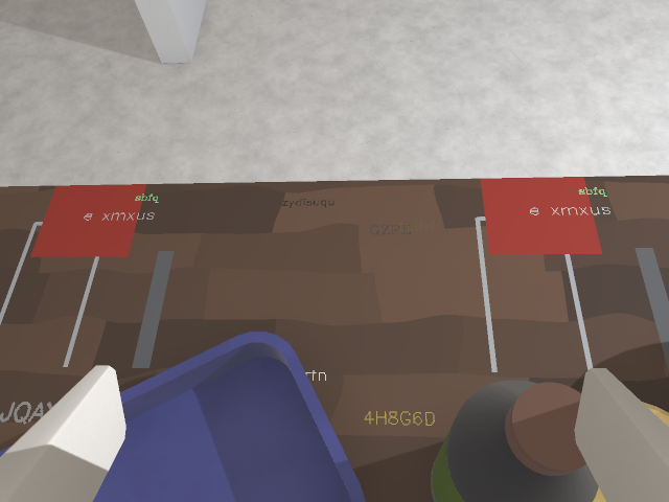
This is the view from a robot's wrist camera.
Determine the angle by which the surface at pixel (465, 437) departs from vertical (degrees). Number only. 29
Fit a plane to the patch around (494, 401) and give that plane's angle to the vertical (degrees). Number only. 29
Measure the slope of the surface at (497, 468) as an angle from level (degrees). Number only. 61
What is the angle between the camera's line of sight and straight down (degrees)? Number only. 30
